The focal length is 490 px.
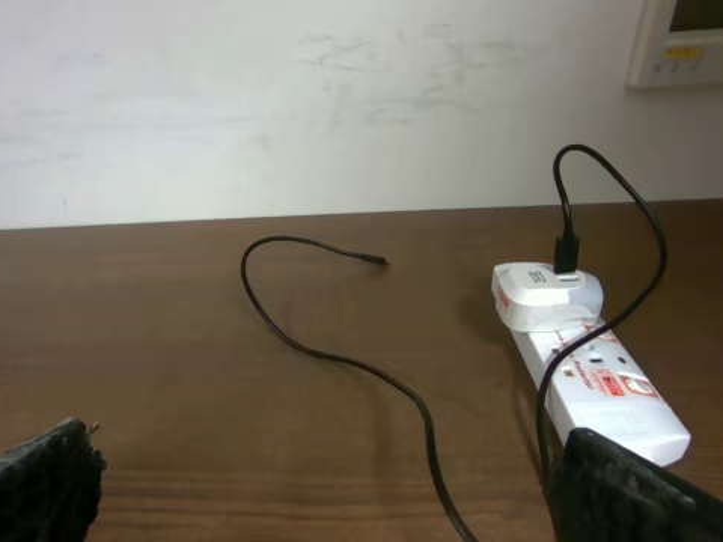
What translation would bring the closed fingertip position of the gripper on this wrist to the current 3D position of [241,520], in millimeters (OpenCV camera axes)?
(-59, 102, 167)

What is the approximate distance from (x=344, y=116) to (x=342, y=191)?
93 mm

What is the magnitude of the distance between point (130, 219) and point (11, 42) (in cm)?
23.0

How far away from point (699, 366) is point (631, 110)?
340 millimetres

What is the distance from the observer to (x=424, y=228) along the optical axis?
58.6 cm

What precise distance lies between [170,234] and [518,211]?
434mm

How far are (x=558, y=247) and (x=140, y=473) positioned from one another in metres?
0.318

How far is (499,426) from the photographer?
32.0 cm

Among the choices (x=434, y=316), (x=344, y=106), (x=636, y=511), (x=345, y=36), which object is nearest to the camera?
(x=636, y=511)

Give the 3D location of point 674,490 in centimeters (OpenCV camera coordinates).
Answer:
(4.3, 3.0, 6.9)

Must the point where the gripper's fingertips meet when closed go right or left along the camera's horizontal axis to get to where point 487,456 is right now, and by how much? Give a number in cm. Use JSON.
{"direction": "right", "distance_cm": 8.2}

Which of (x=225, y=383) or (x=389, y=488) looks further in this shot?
(x=225, y=383)

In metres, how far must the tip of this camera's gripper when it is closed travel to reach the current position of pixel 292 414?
0.246

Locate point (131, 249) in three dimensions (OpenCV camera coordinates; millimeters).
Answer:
(-270, -26, 556)

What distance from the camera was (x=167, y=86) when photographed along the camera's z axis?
1.774ft

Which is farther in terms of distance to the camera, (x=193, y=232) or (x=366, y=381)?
(x=193, y=232)

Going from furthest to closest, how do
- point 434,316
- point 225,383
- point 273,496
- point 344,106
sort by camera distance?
point 344,106 > point 434,316 > point 225,383 > point 273,496

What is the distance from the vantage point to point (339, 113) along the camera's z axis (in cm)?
56.6

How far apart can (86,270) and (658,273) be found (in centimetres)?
58.5

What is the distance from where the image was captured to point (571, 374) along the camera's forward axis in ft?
1.061

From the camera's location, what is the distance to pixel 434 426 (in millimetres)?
320

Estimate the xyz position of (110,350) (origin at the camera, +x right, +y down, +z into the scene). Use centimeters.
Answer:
(-20.9, 6.6, 39.3)

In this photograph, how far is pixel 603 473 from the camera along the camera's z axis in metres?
0.083

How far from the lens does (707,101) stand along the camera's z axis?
582mm

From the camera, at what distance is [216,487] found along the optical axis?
0.918 ft

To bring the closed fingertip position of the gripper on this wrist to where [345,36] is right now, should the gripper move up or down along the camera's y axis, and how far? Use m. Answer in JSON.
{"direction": "up", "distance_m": 0.288}

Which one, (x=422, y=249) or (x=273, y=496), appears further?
(x=422, y=249)
